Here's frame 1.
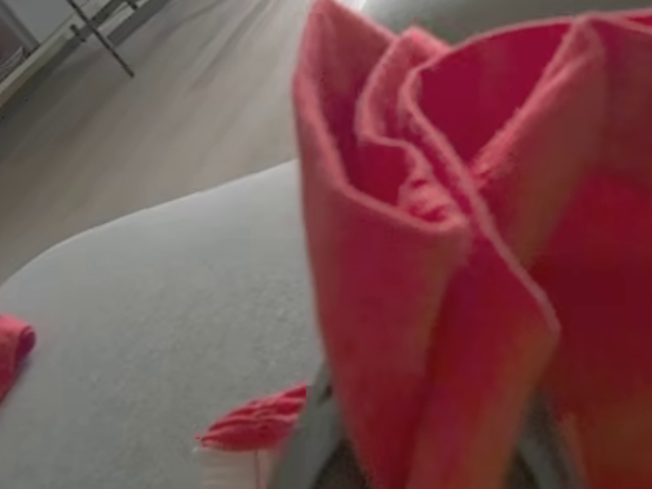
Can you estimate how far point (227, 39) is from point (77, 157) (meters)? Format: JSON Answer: {"result_m": 0.48}
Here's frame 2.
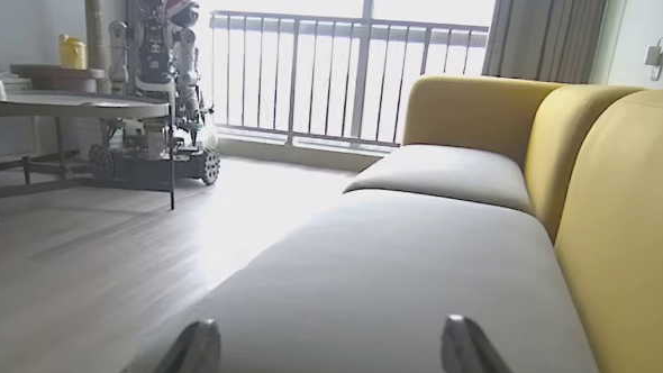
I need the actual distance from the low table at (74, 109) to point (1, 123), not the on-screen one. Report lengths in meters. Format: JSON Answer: {"result_m": 0.73}
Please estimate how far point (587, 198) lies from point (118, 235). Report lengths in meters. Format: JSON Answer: {"result_m": 1.67}
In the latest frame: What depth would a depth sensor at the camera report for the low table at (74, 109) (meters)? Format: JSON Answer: {"result_m": 2.21}
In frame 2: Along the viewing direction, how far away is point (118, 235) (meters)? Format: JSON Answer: {"result_m": 2.13}
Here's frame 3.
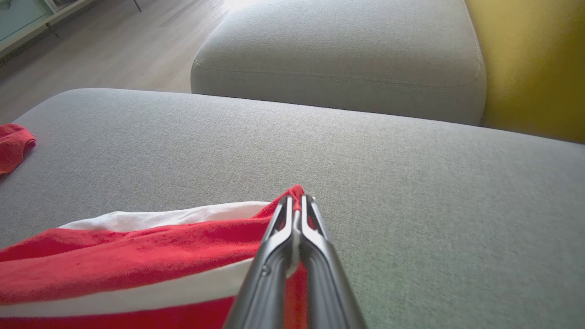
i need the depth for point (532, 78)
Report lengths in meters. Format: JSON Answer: {"result_m": 0.29}
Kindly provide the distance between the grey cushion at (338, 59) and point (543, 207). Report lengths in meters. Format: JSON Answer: {"result_m": 0.33}
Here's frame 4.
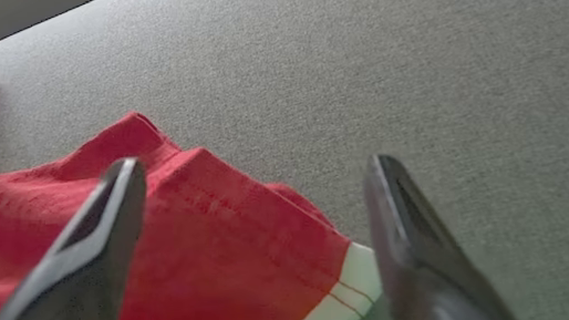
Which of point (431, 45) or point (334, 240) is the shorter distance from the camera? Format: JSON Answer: {"result": "point (334, 240)"}
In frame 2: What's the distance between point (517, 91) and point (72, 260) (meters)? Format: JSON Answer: {"result_m": 2.03}
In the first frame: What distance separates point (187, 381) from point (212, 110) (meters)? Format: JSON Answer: {"result_m": 1.53}
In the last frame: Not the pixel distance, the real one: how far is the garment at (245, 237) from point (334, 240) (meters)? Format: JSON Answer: {"result_m": 0.03}
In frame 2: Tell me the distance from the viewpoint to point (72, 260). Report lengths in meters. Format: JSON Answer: {"result_m": 1.82}
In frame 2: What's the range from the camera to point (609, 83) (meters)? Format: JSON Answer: {"result_m": 2.83}
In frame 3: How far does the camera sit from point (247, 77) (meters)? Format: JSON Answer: {"result_m": 0.42}
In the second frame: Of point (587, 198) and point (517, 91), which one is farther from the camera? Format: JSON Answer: {"result": "point (517, 91)"}
